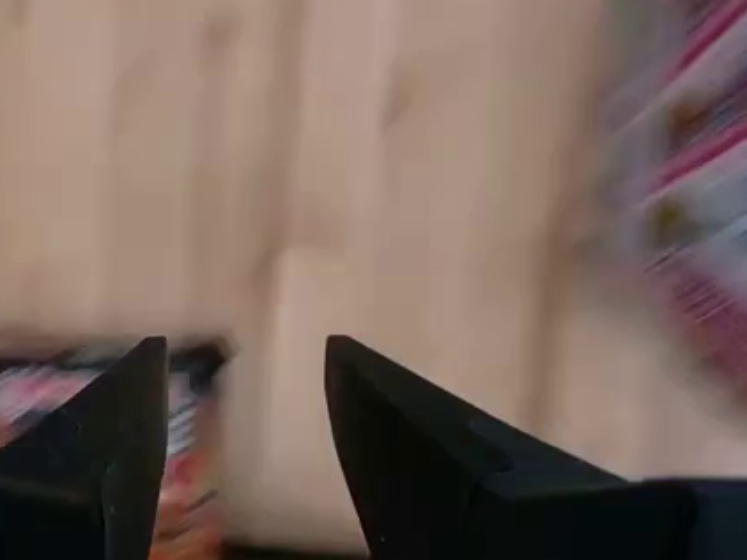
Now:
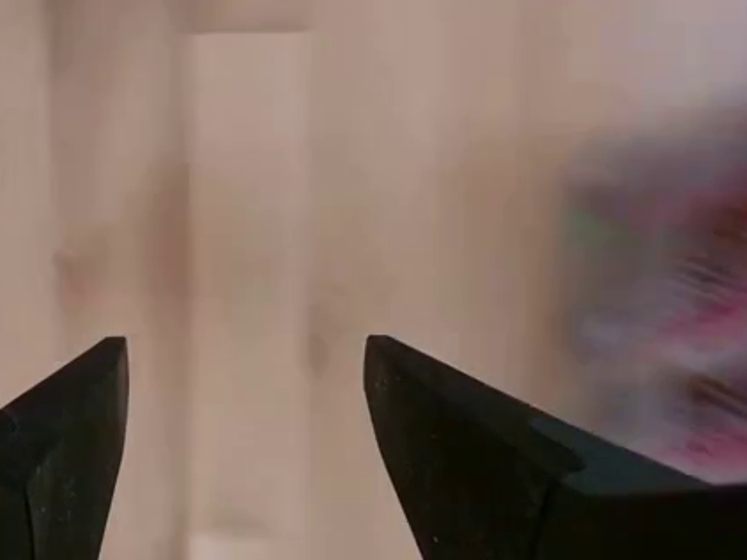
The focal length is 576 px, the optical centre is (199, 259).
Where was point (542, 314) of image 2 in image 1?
[572, 82]
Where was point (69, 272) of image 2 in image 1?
[208, 24]
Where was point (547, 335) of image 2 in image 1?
[575, 100]
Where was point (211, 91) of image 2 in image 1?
out of view
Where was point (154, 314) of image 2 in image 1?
[267, 61]
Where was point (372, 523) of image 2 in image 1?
[419, 242]
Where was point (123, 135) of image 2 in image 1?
out of view
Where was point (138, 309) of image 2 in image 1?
[256, 56]
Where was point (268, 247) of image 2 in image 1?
[358, 13]
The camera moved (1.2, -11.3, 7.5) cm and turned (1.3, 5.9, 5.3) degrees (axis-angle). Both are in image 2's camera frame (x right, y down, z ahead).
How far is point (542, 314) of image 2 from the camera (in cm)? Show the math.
Match in image 1: (572, 82)
Lens distortion: small
Without the rotation = (572, 82) rotated by (-1.3, -5.9, -5.3) degrees = (475, 77)
Shift in y = 77 − 314 = -237 px
Pixels from centre = 77 − 259 = -182 px
Depth = (focal length × move down − pixels from centre × move ahead) ÷ shift = (576 × (-11.3) − (-182) × 7.5) ÷ (-237) = (-6508.8 − (-1365)) ÷ (-237) = -5143.8 ÷ (-237) = 21.7 cm
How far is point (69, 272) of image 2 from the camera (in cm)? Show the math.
Match in image 1: (208, 24)
Lens distortion: small
Without the rotation = (208, 24) rotated by (-1.3, -5.9, -5.3) degrees = (128, 41)
Shift in y = 41 − 272 = -231 px
Pixels from centre = 41 − 259 = -218 px
Depth = (focal length × move down − pixels from centre × move ahead) ÷ shift = (576 × (-11.3) − (-218) × 7.5) ÷ (-231) = (-6508.8 − (-1635)) ÷ (-231) = -4873.8 ÷ (-231) = 21.1 cm
